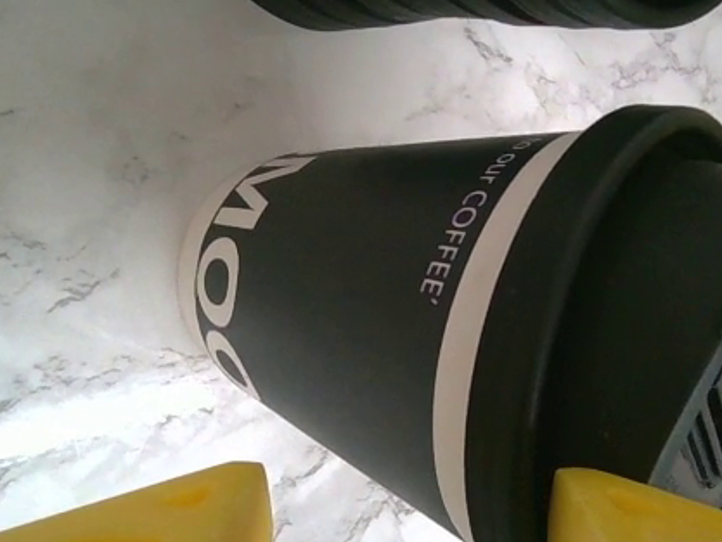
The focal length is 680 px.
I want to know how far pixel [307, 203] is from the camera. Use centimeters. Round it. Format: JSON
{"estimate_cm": 14}

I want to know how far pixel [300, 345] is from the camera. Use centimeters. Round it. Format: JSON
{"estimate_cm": 13}

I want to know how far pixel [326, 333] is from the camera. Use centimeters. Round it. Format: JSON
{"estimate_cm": 12}

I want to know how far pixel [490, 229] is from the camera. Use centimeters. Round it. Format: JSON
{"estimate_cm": 10}

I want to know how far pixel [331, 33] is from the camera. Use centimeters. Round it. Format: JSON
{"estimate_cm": 19}

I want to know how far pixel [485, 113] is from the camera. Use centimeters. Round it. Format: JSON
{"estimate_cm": 24}

